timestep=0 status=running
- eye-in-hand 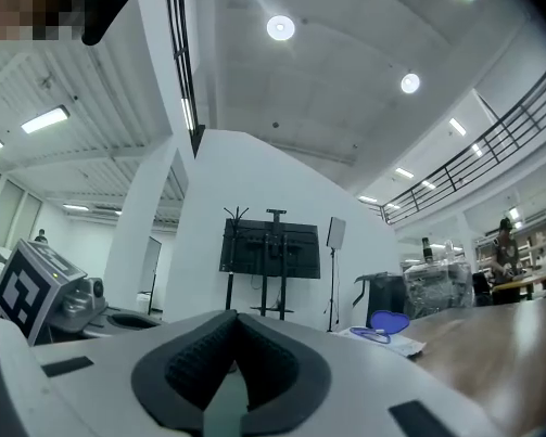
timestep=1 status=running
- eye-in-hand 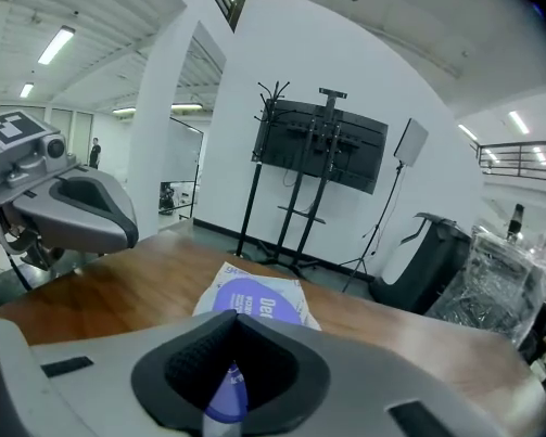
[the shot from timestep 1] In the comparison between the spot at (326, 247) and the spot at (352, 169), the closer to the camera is the spot at (352, 169).
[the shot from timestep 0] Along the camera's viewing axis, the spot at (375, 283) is 1.78 metres out.
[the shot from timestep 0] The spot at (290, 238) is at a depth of 2.02 metres.
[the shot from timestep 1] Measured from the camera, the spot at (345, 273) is 1.96 metres away.
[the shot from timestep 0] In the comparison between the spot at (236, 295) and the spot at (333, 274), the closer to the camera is the spot at (236, 295).
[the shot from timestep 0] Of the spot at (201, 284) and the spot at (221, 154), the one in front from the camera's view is the spot at (201, 284).
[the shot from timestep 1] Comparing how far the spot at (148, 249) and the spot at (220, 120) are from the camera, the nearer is the spot at (148, 249).
